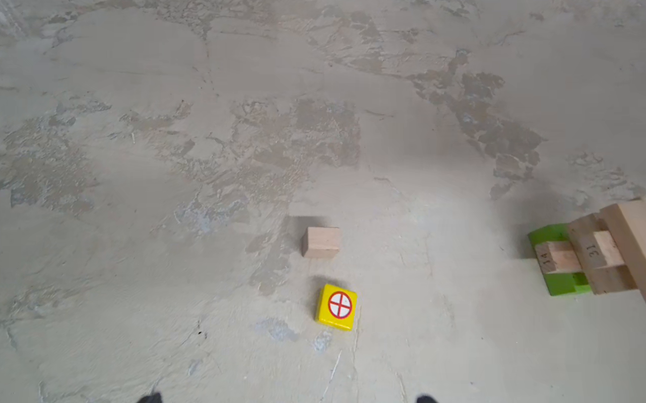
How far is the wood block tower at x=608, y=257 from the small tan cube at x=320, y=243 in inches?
8.5
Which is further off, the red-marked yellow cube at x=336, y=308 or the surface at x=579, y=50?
surface at x=579, y=50
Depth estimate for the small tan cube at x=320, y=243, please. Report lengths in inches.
11.7
